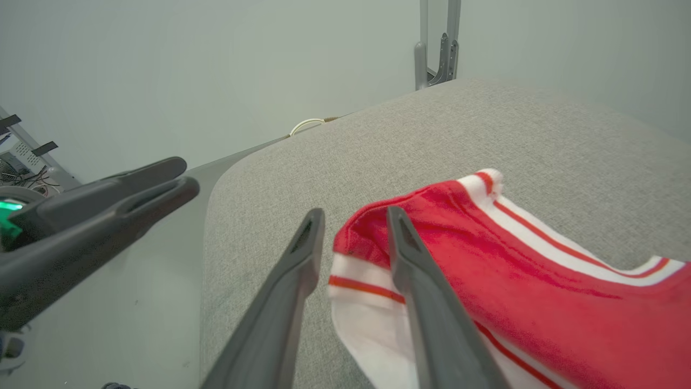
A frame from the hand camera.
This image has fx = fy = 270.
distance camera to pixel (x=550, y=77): 62.1 cm
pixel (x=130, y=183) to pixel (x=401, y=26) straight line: 91.3 cm
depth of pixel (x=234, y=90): 78.9 cm
